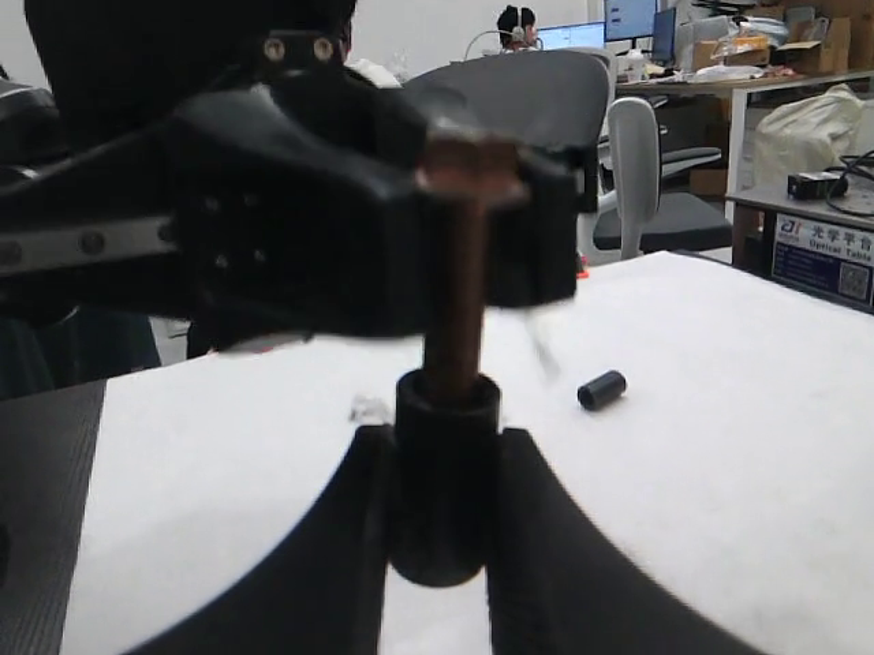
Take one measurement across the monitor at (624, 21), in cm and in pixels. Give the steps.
Physical size ≈ 28.6 cm
Edges: (605, 21), (653, 21)
Size in the image = 653 - 605 = 48 px
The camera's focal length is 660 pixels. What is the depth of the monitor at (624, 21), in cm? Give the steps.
Distance = focal length · physical size / size in the image = 660 · 28.6 / 48 = 393.2 cm
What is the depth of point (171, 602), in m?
0.316
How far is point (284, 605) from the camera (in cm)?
6.6
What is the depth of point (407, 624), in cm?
28.9
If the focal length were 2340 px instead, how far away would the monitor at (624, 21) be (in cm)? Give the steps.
Distance = focal length · physical size / size in the image = 2340 · 28.6 / 48 = 1394.2 cm
